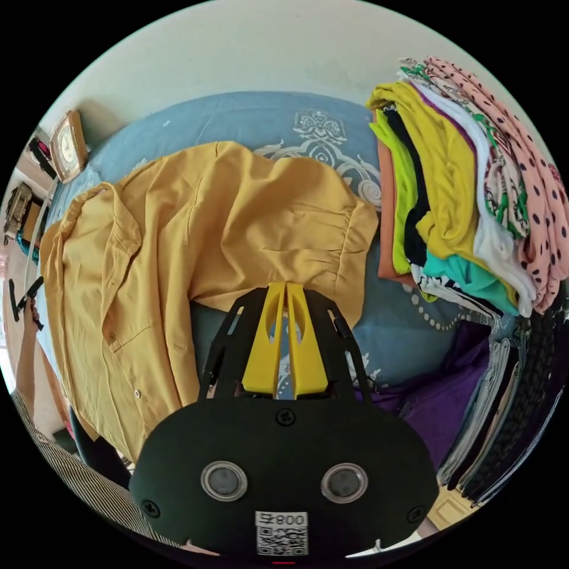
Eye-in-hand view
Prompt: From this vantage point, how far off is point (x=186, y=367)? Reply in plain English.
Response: About 0.186 metres from the camera.

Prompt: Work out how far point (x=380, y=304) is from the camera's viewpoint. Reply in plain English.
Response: About 0.226 metres.

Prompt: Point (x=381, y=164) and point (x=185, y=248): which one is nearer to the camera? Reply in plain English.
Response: Point (x=185, y=248) is the nearer one.

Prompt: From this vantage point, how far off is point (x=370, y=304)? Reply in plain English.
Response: 0.225 metres from the camera.

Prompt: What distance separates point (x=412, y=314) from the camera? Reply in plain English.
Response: Around 0.225 metres.

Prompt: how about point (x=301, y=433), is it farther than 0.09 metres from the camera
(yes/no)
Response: No.

